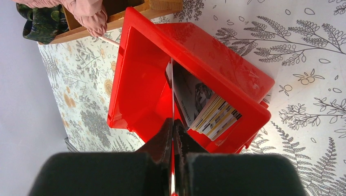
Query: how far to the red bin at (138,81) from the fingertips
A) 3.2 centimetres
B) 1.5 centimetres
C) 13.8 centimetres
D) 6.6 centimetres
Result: D
